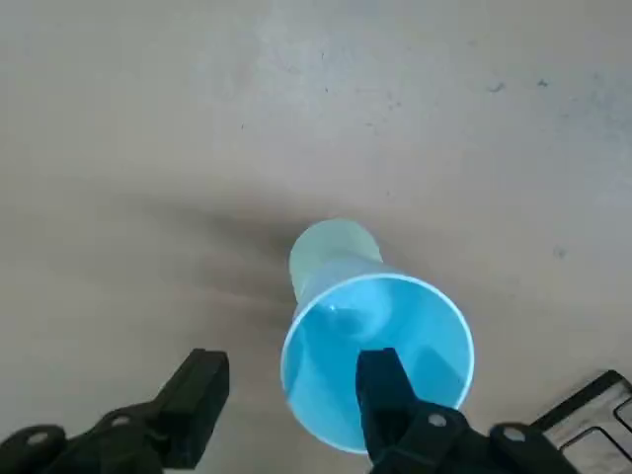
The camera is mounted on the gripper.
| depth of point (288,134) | 28.4 centimeters |
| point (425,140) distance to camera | 28.9 centimeters |
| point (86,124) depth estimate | 27.6 centimeters |
